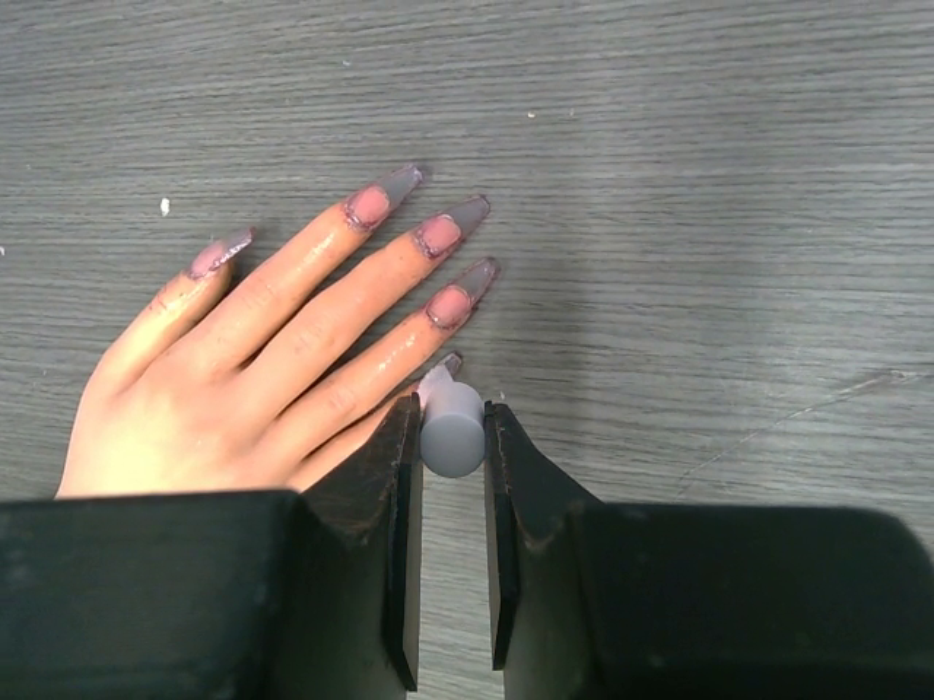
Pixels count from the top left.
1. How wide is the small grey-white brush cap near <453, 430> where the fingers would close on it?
Approx. 0.013 meters.
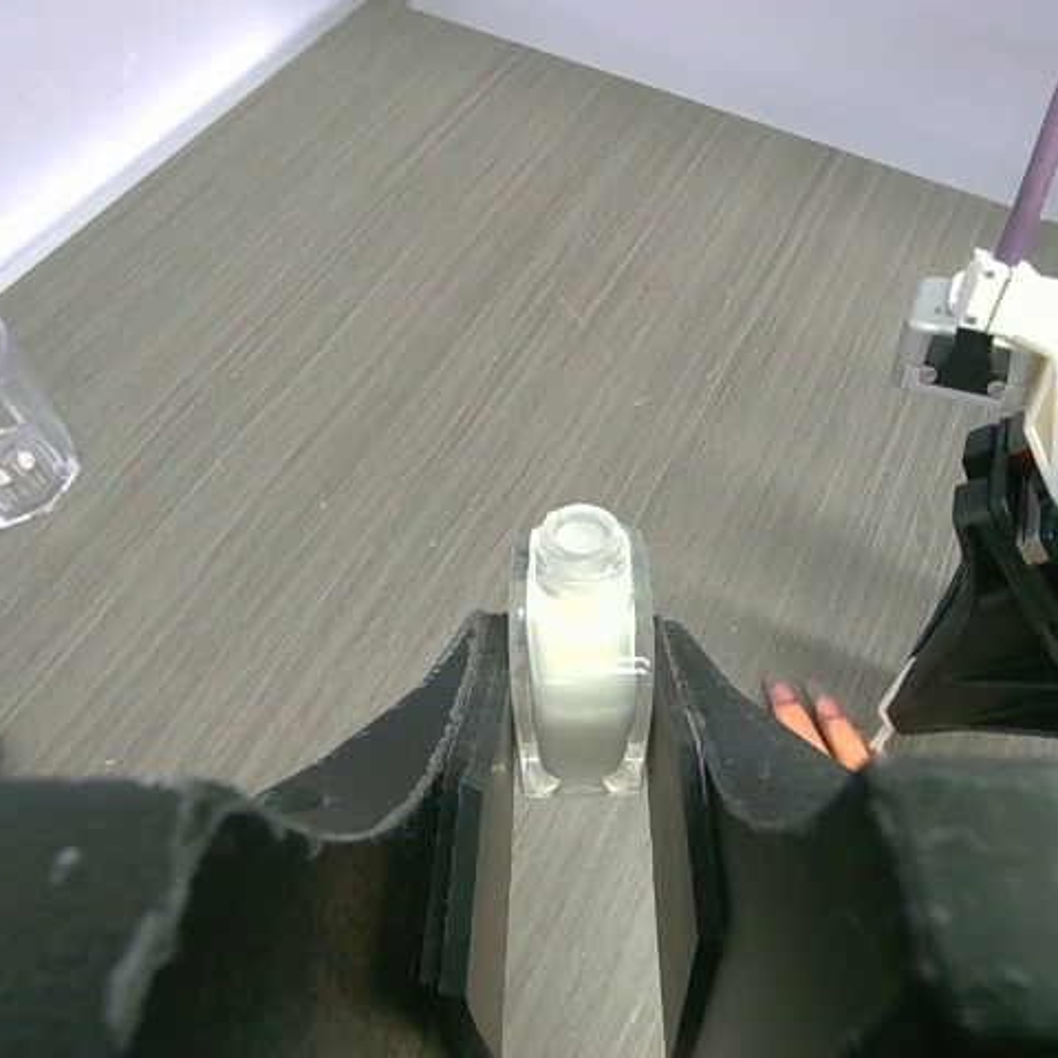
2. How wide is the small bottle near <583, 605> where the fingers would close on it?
Approx. 0.019 meters.
